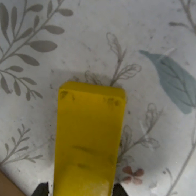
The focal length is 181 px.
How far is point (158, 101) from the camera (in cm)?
8.6
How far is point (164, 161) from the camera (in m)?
0.09
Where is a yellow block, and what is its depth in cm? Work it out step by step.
Pixel: (88, 134)
Edge pixels: (54, 166), (114, 174)
Size in pixels = √((114 − 54)² + (174 − 166)²) = 61 px
Real size ≈ 2.9 cm
Depth = focal length × real size ÷ size in pixels = 181 × 2.9 ÷ 61 = 8.6 cm
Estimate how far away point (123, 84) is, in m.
0.09
